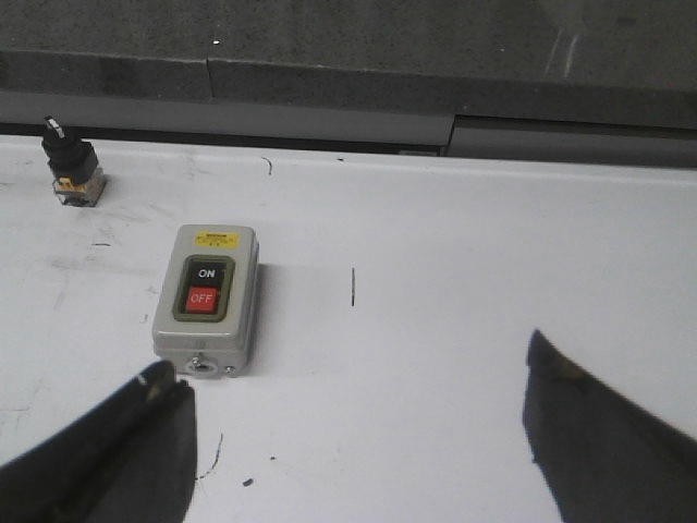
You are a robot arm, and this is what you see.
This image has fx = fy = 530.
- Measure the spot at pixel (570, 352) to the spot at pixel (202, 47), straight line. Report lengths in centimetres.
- 38.8 centimetres
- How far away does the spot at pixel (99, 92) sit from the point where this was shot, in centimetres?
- 47.5 centimetres
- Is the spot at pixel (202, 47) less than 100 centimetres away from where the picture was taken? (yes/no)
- Yes
